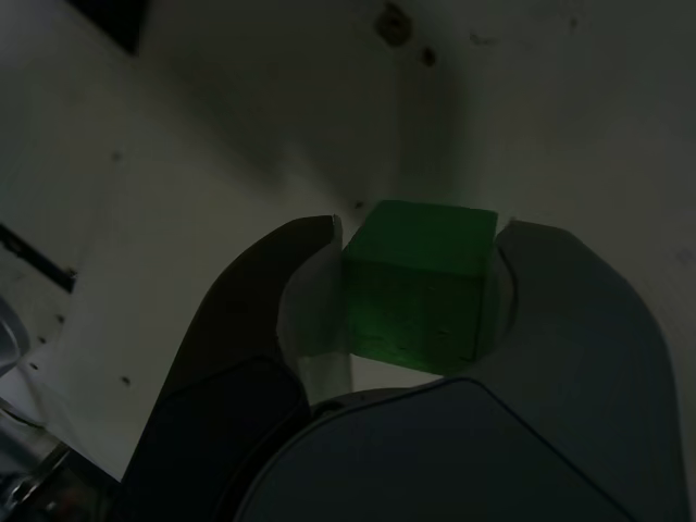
1. Is the surface at (562,176) out past 6 cm from the camera? (yes/no)
Yes.
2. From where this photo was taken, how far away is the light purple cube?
Light purple cube not found.
3. Please verify whether the lens is less than 7 cm from the surface at (537,27). (yes/no)
No.
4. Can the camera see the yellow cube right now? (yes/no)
No.
5. small green matte cube visible? (yes/no)
Yes.
